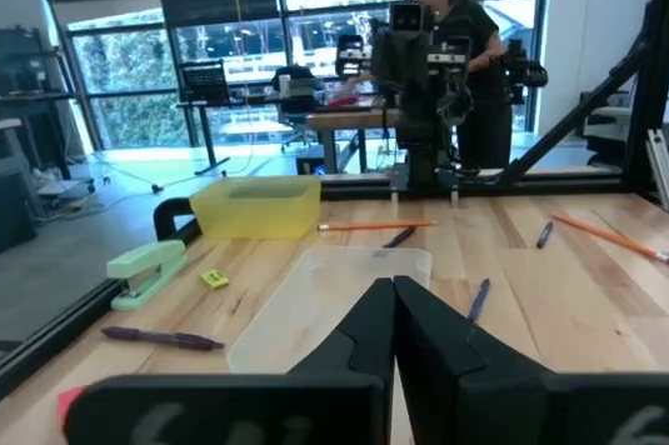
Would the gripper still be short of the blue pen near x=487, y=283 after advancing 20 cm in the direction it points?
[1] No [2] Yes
[2]

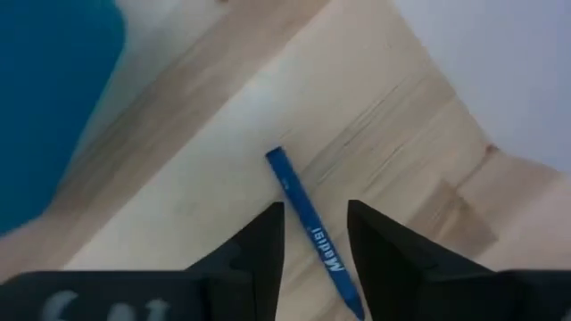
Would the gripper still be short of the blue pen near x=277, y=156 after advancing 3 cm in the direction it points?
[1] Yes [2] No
[2]

